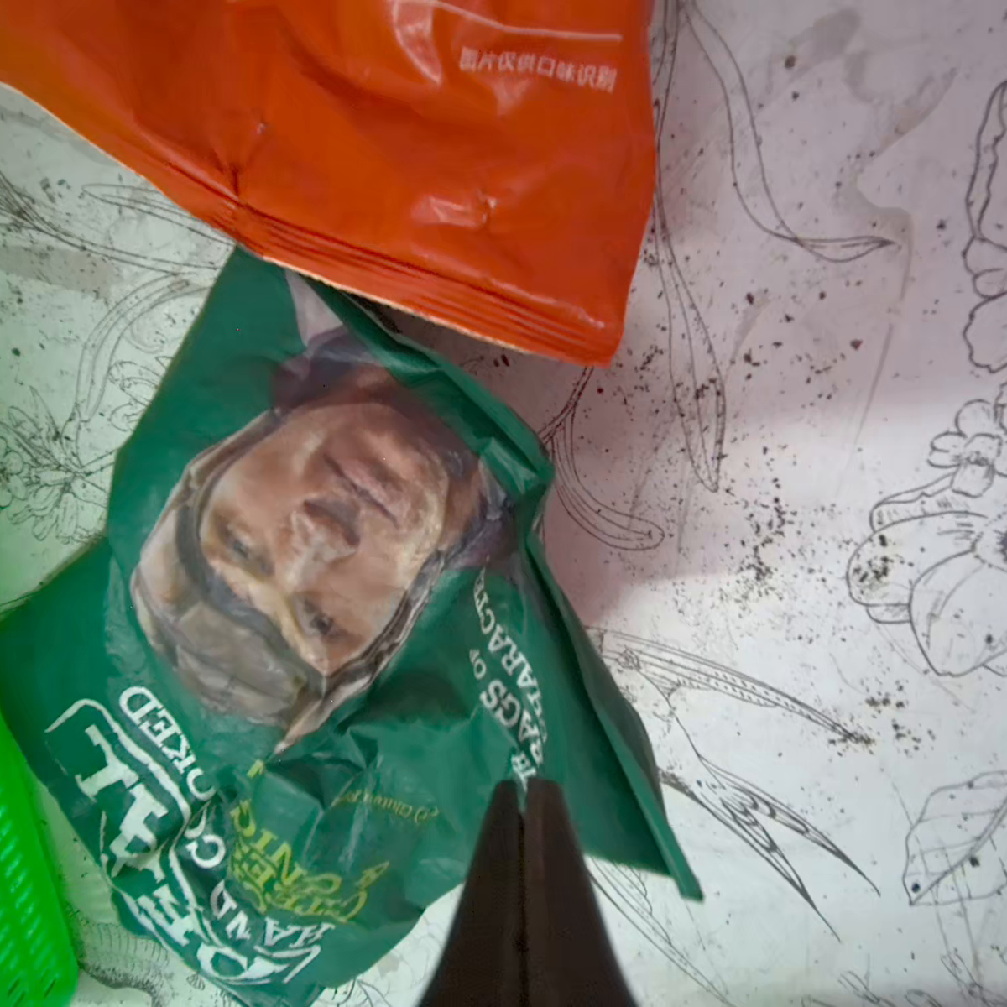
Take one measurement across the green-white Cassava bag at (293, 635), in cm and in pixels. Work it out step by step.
Actual size ≈ 20.3 cm
Endpoints: (189, 335), (400, 939)
Apparent size = √((400 − 189)² + (939 − 335)²) = 640 px
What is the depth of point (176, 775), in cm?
19.1
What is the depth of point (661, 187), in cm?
14.6
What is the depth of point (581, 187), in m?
0.120
